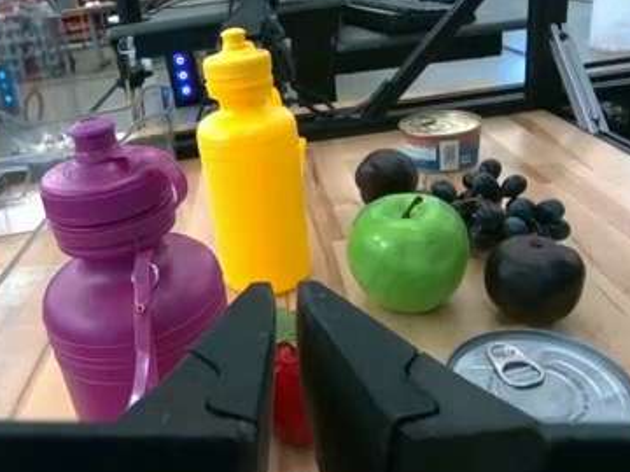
Which fits the blank to make this true, closer to or farther from: 'the purple bottle at (133,299) is ___ the camera than the green apple'? Format: JSON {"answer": "closer to"}
Horizontally in the camera view, the space between the red strawberry at (289,409) and the purple bottle at (133,299) lies on which side of the red strawberry at (289,409), right or left? Format: JSON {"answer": "left"}
If a strip of tape covers one side edge of the picture far enough to hide the red strawberry at (289,409) but not the green apple, which edge is it on: left or right? Format: JSON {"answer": "left"}
If you trim the photo inward from its left edge, which gets cut off first, the purple bottle at (133,299) or the green apple? Format: JSON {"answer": "the purple bottle"}
With y measured upward from the image's bottom edge, which of the purple bottle at (133,299) or the yellow bottle at (251,145) comes first when sorting by y descending? Format: JSON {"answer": "the yellow bottle"}
